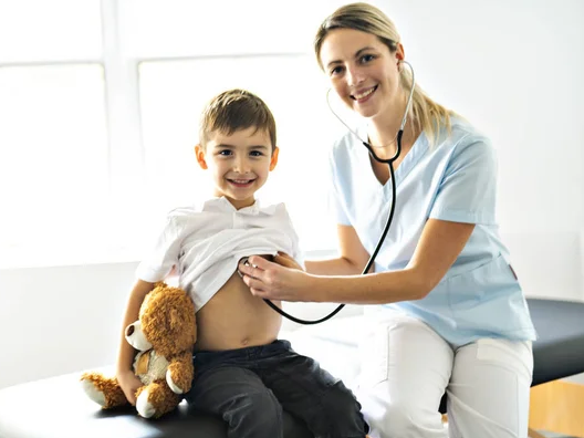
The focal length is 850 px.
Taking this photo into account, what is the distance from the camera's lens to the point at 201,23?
2.77m

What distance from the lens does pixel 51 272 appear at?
102 inches

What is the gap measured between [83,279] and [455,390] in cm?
133

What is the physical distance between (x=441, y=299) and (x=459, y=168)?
0.29m

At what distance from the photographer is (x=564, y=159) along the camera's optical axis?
2.91 meters

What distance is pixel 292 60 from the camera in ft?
9.53

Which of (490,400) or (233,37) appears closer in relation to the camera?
(490,400)

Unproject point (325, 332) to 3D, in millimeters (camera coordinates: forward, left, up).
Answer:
(2297, -91, -307)

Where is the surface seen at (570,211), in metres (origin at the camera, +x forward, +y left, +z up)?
(2.93, -0.96, 0.02)

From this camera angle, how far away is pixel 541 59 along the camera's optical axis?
2889mm

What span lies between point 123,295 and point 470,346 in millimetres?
1278

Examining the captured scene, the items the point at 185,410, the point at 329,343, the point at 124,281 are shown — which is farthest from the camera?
the point at 124,281

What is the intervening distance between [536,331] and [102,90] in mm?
1563

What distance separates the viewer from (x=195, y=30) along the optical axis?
2.77 meters

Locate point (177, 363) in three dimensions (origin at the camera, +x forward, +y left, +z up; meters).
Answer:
(1.57, 0.21, -0.27)

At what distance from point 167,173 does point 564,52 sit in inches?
55.6

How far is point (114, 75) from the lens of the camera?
272cm

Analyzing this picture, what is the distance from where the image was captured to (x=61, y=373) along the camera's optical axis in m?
2.65

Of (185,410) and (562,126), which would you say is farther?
(562,126)

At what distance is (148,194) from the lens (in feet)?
9.33

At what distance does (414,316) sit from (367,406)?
0.84ft

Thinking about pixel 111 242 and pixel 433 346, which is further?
pixel 111 242

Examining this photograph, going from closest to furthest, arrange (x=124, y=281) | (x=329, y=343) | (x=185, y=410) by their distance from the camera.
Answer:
(x=185, y=410) < (x=329, y=343) < (x=124, y=281)
